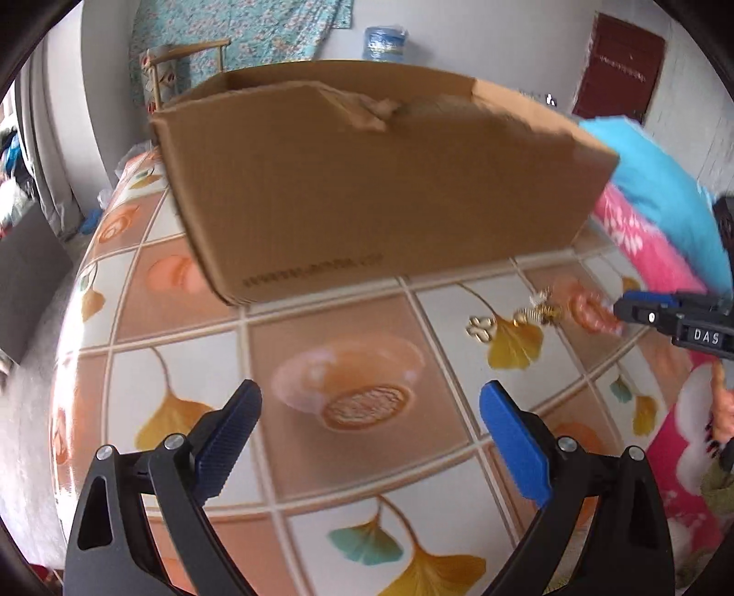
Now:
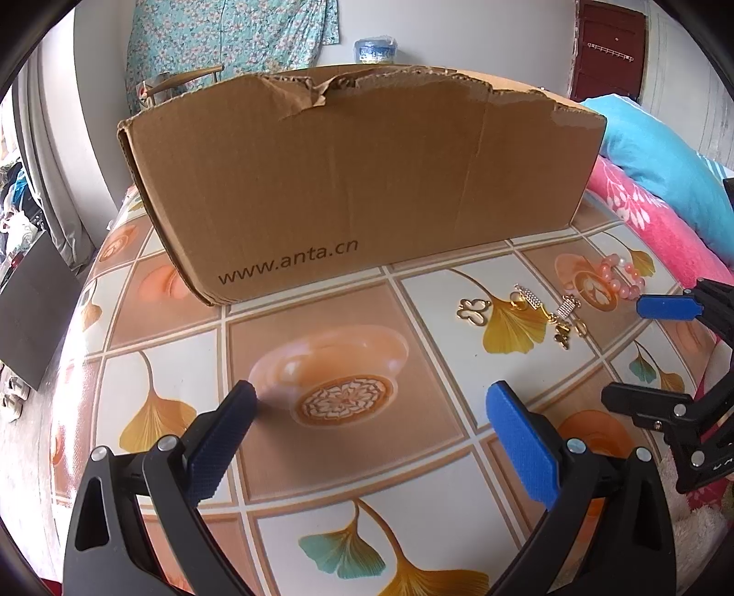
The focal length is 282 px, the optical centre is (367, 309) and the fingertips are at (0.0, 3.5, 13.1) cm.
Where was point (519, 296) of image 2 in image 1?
[521, 316]
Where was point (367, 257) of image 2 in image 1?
[386, 269]
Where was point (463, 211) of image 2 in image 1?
[479, 233]
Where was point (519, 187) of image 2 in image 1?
[532, 214]
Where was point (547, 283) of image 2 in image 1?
[544, 304]
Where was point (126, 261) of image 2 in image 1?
[130, 246]
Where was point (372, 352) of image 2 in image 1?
[391, 362]
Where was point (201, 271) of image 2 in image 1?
[227, 274]
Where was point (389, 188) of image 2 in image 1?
[420, 210]
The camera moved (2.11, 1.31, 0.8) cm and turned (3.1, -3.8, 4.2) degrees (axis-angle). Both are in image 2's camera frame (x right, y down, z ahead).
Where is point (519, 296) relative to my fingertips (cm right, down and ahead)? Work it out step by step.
Match in image 1: (521, 316)
Lens distortion: too large to triangulate
Estimated depth ≈ 14.9 cm
Right of the camera ≈ 9.0 cm
Down from the camera ≈ -0.7 cm
Offset = (right, down, depth) - fingertips = (9.0, -0.7, 14.9) - (0.0, 3.5, 13.1) = (9.0, -4.2, 1.8) cm
Between the fingers? no
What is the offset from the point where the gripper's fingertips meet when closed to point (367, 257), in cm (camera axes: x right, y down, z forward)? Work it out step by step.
Match in image 1: (386, 269)
Lens distortion: small
With the camera's turn undone = (386, 269) rotated by (-3.1, 3.8, -4.2) degrees = (402, 282)
Disparity in x = 402 - 367 = 35 px
Pixels from centre = 402 - 367 = 35 px
Depth = (focal length * move right - pixels from centre * move ahead) / disparity = (282 * 2.11 - 35 * 0.8) / 35 = (595.02 - 28) / 35 = 567.02 / 35 = 16.2 cm
Right of the camera = (x - centre x) * depth / focal length = (367 - 367) * 16.2 / 282 = 0.0 cm
Down from the camera = (y - centre y) * depth / focal length = (257 - 309) * 16.2 / 282 = -3.0 cm
Offset = (right, down, depth) - fingertips = (0.0, -3.0, 16.2) - (0.0, 3.5, 13.1) = (0.0, -6.5, 3.1) cm
Between the fingers? no
